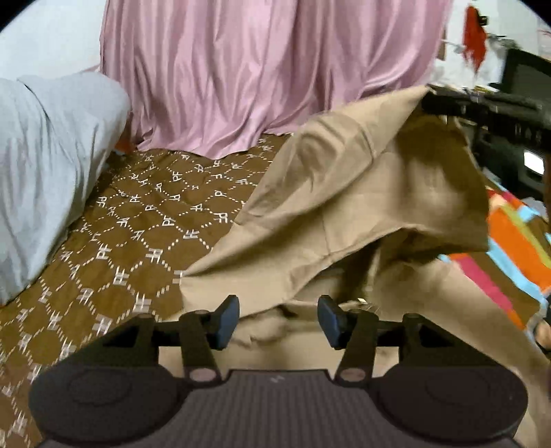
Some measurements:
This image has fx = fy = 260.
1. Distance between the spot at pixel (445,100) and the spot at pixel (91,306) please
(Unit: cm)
around 50.9 cm
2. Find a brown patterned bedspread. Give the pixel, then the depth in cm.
(137,220), 45.8 cm
